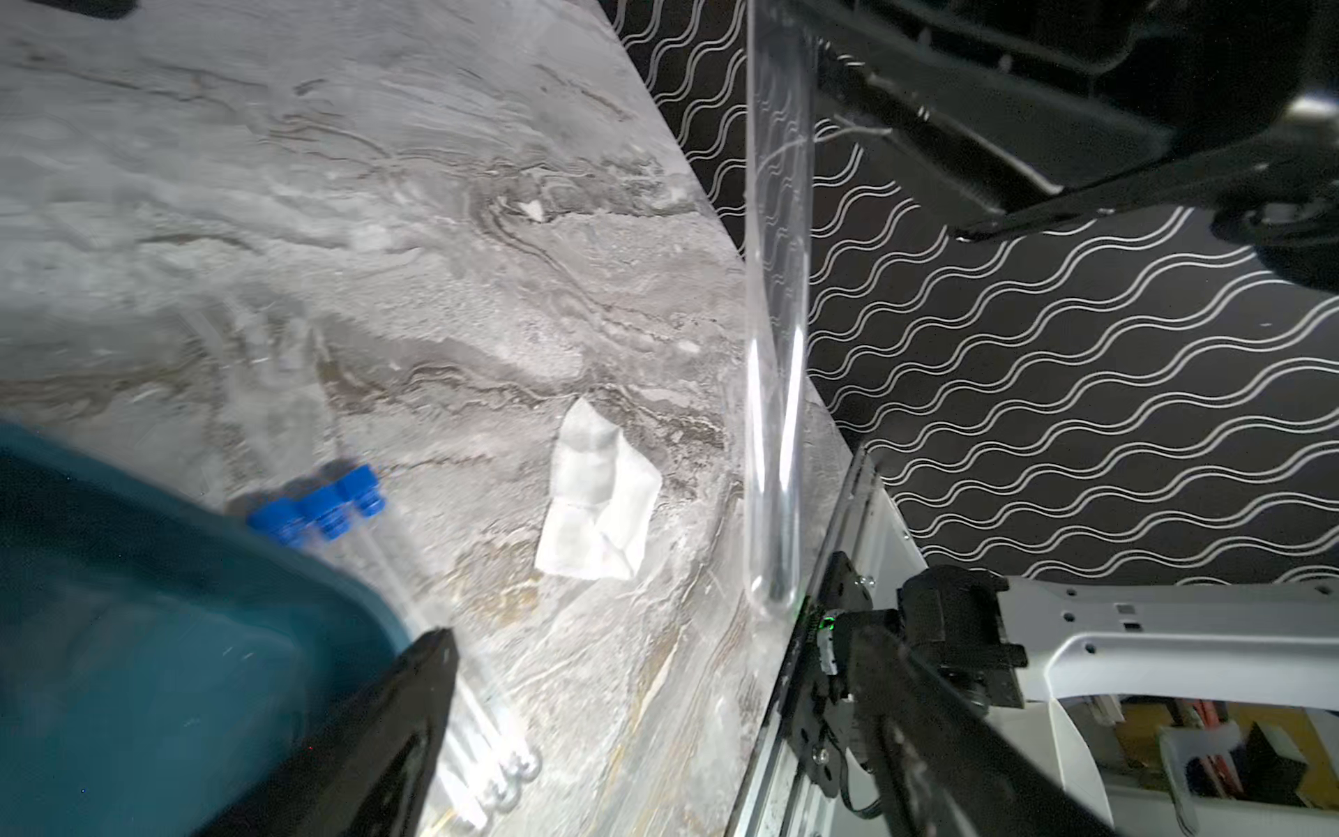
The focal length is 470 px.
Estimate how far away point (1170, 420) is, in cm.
46.9
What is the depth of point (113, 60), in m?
0.21
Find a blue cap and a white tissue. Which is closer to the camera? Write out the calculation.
Blue cap: at (323, 503), depth ≈ 20.0 cm
White tissue: at (602, 478), depth ≈ 31.9 cm
Comparison: 20.0 < 31.9
Closer to the camera: blue cap
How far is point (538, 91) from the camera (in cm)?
41.8
